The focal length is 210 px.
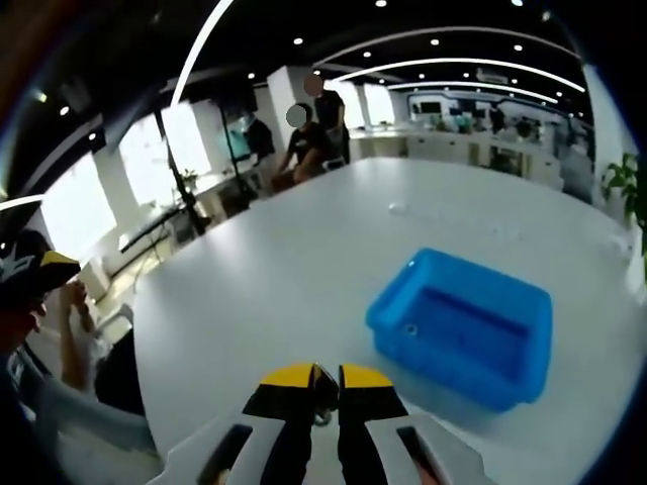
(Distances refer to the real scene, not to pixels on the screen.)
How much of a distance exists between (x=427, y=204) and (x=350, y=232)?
0.209 meters

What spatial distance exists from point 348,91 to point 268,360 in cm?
536.6

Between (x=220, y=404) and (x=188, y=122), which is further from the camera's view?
(x=188, y=122)

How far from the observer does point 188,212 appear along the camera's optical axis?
2.326ft

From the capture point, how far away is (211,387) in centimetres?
18.4

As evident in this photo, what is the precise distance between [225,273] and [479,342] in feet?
1.349

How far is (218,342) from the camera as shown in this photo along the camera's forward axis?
240 millimetres

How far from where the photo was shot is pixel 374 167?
0.823 metres

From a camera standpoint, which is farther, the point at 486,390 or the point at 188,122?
the point at 188,122

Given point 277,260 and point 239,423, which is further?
point 277,260

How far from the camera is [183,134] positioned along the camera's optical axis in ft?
7.948

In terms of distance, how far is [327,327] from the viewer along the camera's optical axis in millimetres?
235

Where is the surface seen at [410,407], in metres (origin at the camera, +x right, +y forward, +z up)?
(0.072, 0.141, -0.127)

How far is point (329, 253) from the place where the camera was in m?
0.360

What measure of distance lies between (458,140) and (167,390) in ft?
8.454

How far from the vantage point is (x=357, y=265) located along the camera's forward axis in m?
0.318

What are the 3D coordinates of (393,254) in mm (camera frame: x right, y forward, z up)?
(105, 322, 8)

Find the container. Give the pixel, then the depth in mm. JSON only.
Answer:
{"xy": [466, 382], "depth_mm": 121}
